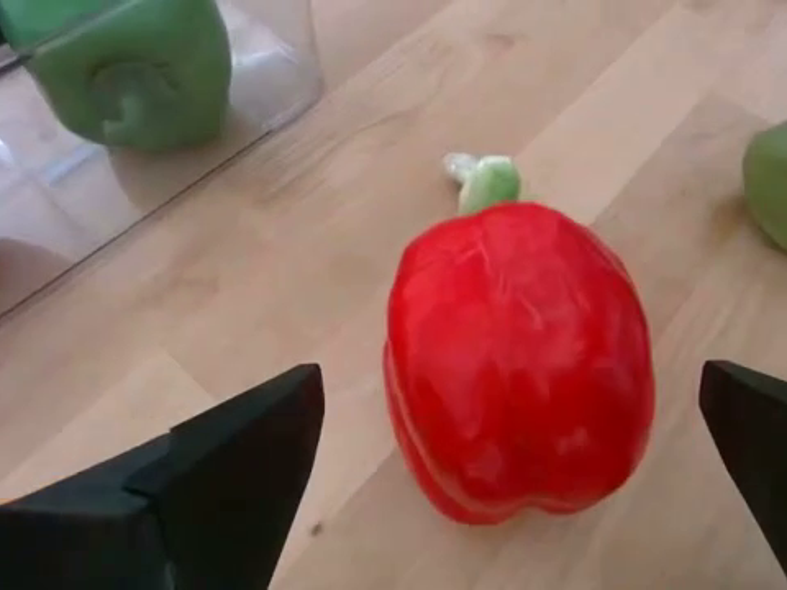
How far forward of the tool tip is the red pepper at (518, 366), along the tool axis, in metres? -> The red pepper at (518, 366) is 0.01 metres ahead.
